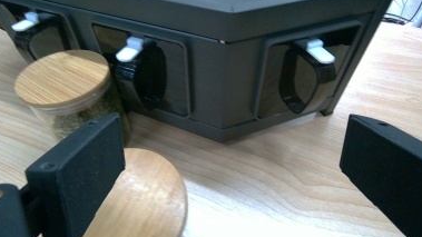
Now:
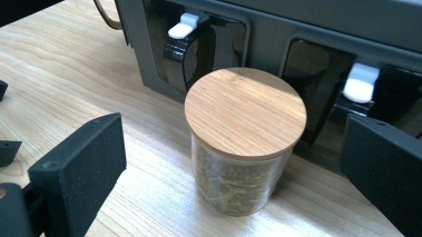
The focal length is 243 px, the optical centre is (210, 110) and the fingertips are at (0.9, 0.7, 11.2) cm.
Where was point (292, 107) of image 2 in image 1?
[97, 72]
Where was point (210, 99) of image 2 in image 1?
[38, 72]
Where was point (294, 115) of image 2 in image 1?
[95, 76]
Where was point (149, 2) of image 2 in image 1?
[4, 6]
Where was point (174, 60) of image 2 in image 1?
[21, 48]
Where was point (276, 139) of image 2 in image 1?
[73, 92]
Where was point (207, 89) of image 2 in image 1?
[40, 66]
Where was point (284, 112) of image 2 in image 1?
[90, 76]
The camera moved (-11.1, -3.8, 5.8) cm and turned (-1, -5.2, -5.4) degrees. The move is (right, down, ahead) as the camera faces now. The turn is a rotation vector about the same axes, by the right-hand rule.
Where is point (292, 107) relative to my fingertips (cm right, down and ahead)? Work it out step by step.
Same point in image 1: (97, 72)
Lens distortion: small
With the camera's turn undone = (97, 72) rotated by (1, 5.2, 5.4) degrees = (127, 60)
Shift in x = 127 - 292 = -165 px
Pixels from centre = 127 - 210 = -83 px
Depth = (focal length * move right - pixels from centre * move ahead) / shift = (243 * (-11.1) - (-83) * 5.8) / (-165) = (-2697.3 - (-481.4)) / (-165) = -2215.9 / (-165) = 13.4 cm
Right of the camera = (x - centre x) * depth / focal length = (292 - 210) * 13.4 / 243 = 4.5 cm
Down from the camera = (y - centre y) * depth / focal length = (107 - 110) * 13.4 / 243 = -0.2 cm
From the fingertips = (right, down, depth) - fingertips = (4.5, -0.2, 13.4) - (0.9, 0.7, 11.2) = (3.6, -0.9, 2.2) cm
Would the fingertips close on that exact spot? no
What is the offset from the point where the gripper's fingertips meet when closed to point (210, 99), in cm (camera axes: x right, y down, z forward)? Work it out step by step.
Same point in image 1: (38, 72)
Lens distortion: small
With the camera's turn undone = (38, 72) rotated by (1, 5.2, 5.4) degrees = (73, 56)
Shift in x = 73 - 210 = -137 px
Pixels from centre = 73 - 210 = -137 px
Depth = (focal length * move right - pixels from centre * move ahead) / shift = (243 * (-11.1) - (-137) * 5.8) / (-137) = (-2697.3 - (-794.6)) / (-137) = -1902.7 / (-137) = 13.9 cm
Right of the camera = (x - centre x) * depth / focal length = (210 - 210) * 13.9 / 243 = 0.0 cm
Down from the camera = (y - centre y) * depth / focal length = (99 - 110) * 13.9 / 243 = -0.6 cm
From the fingertips = (right, down, depth) - fingertips = (0.0, -0.6, 13.9) - (0.9, 0.7, 11.2) = (-0.9, -1.3, 2.7) cm
Would the fingertips close on that exact spot? no
